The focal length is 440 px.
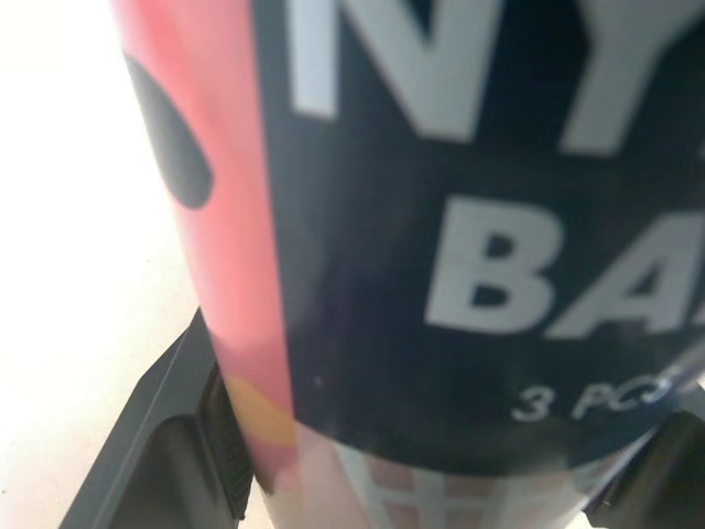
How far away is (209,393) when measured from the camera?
6.2cm

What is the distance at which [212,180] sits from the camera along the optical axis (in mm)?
54

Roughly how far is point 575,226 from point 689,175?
0.038 ft

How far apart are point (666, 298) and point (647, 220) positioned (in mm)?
12

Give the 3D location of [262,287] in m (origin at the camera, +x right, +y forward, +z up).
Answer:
(-0.013, 0.060, -0.004)

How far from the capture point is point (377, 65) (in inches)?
1.65

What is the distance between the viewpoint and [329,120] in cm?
4.5

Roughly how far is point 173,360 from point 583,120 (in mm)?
63

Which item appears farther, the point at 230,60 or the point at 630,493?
the point at 630,493

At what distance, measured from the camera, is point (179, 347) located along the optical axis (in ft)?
0.226

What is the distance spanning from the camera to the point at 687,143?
0.139 ft

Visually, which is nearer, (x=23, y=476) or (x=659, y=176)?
(x=659, y=176)

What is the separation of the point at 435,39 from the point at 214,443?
6.0 centimetres

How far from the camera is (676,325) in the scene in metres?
0.055

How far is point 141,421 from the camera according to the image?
0.060 metres

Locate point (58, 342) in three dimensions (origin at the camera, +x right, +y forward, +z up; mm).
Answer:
(-89, 128, -25)

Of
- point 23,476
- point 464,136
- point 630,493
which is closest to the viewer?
point 464,136

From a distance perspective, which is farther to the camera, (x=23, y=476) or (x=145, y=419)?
(x=23, y=476)

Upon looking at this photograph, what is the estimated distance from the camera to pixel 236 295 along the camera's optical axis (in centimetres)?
6.4

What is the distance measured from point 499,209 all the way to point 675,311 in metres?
0.029

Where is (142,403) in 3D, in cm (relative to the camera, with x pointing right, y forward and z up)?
(-3.1, 6.2, -2.1)

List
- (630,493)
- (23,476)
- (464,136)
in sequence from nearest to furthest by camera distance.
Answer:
1. (464,136)
2. (630,493)
3. (23,476)
